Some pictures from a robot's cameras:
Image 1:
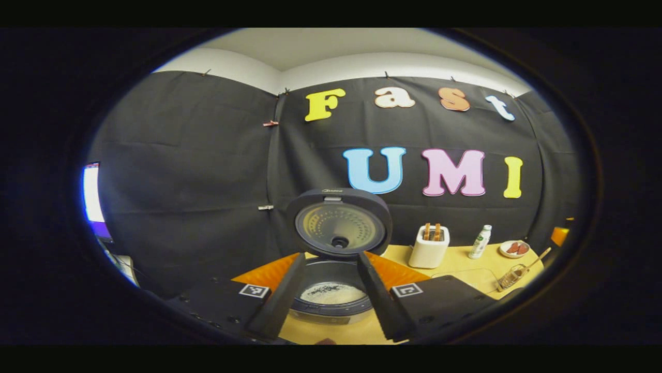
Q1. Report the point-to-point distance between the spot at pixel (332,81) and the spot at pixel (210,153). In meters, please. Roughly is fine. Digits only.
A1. 0.95

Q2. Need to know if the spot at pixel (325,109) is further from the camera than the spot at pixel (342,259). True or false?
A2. True.

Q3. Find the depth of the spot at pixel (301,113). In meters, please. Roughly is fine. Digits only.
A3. 1.00

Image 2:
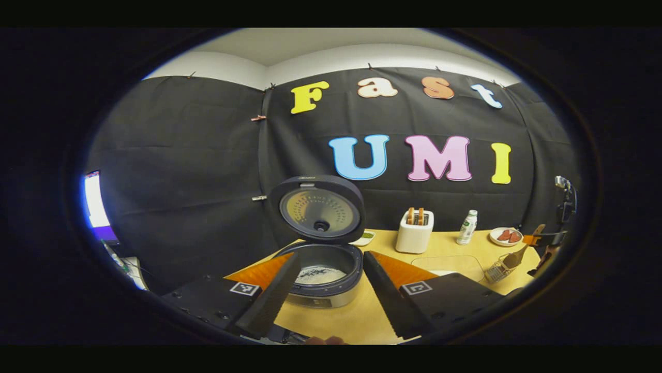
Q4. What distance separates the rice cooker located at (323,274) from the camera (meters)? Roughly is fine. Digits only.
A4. 0.44

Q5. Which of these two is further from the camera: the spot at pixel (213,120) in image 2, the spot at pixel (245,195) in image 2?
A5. spot at pixel (245,195) in image 2

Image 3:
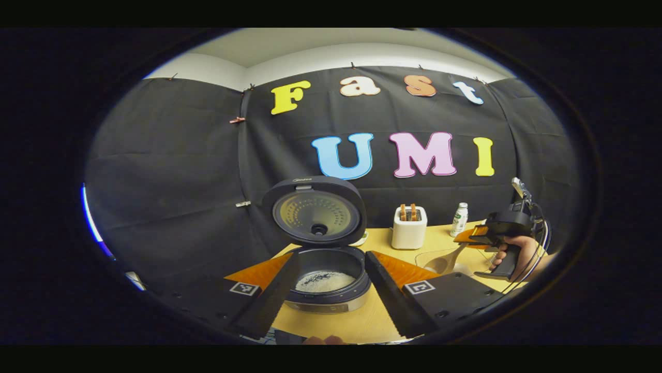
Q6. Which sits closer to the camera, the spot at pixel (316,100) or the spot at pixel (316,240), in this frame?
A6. spot at pixel (316,240)

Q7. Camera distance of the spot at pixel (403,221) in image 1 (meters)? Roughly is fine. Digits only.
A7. 0.83

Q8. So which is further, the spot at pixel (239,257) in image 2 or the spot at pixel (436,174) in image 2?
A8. spot at pixel (239,257) in image 2

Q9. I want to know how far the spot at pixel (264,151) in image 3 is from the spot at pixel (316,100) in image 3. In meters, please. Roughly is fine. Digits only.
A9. 0.49

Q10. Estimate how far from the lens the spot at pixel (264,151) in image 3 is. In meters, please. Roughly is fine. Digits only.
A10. 0.95

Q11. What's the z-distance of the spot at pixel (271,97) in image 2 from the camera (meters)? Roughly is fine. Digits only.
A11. 1.01

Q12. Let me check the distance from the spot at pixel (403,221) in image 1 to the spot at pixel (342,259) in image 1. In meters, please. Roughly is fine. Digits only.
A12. 0.55

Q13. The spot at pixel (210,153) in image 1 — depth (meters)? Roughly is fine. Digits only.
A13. 0.73

